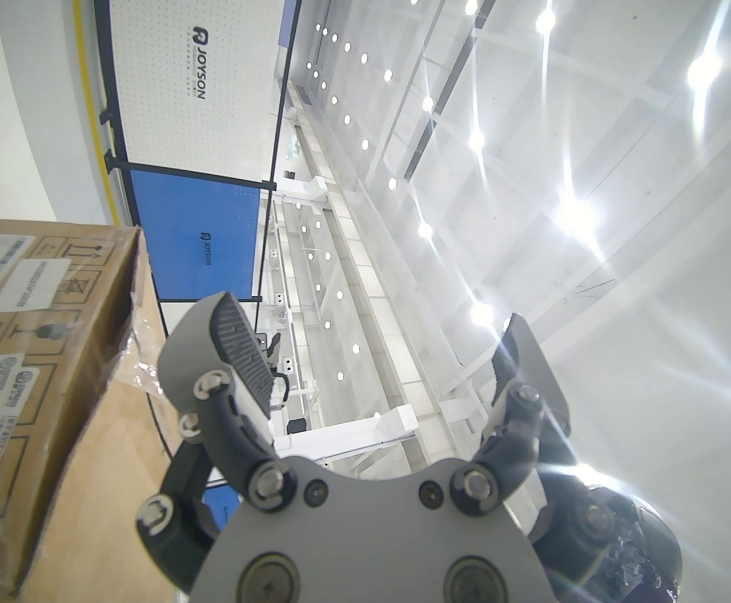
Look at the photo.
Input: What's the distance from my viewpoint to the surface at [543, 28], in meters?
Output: Approx. 3.73 m
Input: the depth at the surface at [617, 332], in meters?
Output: Approx. 3.41 m
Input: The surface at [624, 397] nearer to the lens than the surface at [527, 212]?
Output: Yes
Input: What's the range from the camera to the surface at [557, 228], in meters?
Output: Approx. 3.97 m
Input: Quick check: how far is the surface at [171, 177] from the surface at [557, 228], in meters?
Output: Approx. 4.68 m
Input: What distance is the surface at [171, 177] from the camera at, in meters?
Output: Approx. 1.99 m
